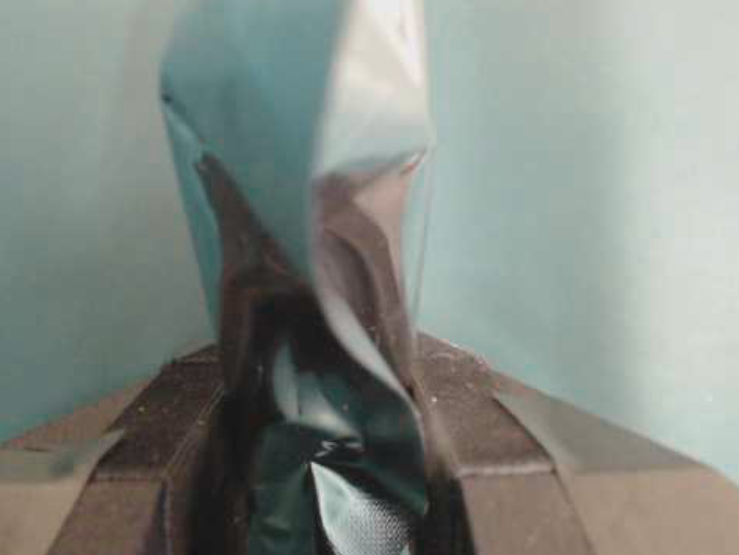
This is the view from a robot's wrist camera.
[request] So how far away from us is the surface at column 115, row 551 in this picture? Answer in cm. Digits only.
[reply] 7.8
[request] Can you tell how far the surface at column 634, row 356 is from the camera? Answer in cm. Digits only.
[reply] 14.5
[request] The surface at column 733, row 297 and the surface at column 669, row 115: distance? Answer in cm. Digits only.
[reply] 2.9
[request] The surface at column 331, row 536 and the surface at column 663, row 229: which is further from the camera?
[reply] surface at column 663, row 229
[request] Could you work out the distance between the surface at column 738, row 381 and the surface at column 663, row 229? Answer in cm. Digits only.
[reply] 2.5
[request] Estimate the distance between the camera and the surface at column 733, row 297. Answer in cm. Digits only.
[reply] 14.7
[request] Tell me how far into the scene the surface at column 738, row 381 sits, measured from the camera. Answer in cm. Digits only.
[reply] 14.5
[request] Need depth of the surface at column 669, row 115 from the camera. Answer in cm. Digits only.
[reply] 15.2
